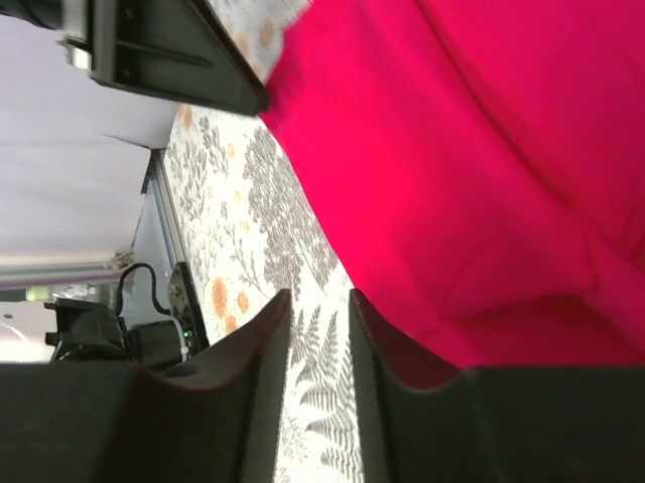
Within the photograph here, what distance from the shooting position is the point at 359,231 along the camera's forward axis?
19.8 cm

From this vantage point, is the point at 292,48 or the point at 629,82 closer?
the point at 629,82

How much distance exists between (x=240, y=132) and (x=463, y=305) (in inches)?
10.39

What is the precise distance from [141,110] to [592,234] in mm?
533

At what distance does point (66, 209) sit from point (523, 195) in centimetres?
66.0

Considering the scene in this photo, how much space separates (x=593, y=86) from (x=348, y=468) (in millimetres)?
227

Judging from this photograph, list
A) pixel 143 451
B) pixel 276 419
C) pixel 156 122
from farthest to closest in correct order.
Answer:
1. pixel 156 122
2. pixel 276 419
3. pixel 143 451

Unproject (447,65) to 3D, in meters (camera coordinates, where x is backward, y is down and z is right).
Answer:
(-0.157, -0.072, 0.050)

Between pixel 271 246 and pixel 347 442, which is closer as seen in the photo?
pixel 347 442

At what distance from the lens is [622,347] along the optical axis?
0.382ft

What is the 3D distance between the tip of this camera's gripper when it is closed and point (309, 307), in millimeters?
119

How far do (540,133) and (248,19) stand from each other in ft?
0.938

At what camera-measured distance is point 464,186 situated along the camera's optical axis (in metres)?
0.149

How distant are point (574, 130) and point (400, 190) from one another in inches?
2.77

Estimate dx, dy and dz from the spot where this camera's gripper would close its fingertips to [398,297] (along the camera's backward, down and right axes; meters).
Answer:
(-0.030, 0.004, 0.036)

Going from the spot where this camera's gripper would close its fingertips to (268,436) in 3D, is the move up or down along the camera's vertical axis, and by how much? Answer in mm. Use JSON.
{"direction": "down", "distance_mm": 24}

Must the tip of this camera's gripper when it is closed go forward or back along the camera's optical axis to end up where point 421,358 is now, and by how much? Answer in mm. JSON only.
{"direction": "back", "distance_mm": 67}

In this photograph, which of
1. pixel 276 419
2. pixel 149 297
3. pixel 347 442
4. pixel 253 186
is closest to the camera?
pixel 276 419

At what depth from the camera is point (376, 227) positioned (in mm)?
190

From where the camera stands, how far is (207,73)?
22.5cm

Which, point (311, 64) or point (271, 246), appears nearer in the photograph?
point (311, 64)

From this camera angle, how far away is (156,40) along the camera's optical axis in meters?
0.214

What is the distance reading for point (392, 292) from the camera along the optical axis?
18.2 cm

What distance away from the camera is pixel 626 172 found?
11.5 cm

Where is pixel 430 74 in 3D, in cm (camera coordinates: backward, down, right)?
(-16.0, -7.0, 4.4)

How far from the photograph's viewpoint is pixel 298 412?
279 millimetres

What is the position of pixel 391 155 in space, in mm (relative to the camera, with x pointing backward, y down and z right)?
(-183, -42, 32)
